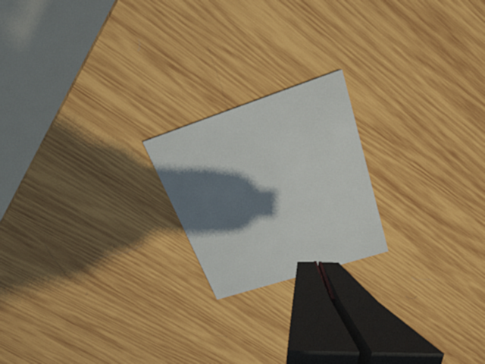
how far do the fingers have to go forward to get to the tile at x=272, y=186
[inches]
~2.8 in

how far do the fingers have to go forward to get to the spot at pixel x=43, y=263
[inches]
~3.0 in

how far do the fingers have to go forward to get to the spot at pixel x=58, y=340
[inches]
~3.0 in

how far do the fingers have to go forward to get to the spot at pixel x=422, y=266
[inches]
~2.8 in

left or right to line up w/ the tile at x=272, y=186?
Left

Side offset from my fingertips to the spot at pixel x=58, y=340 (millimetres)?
Left 148 mm

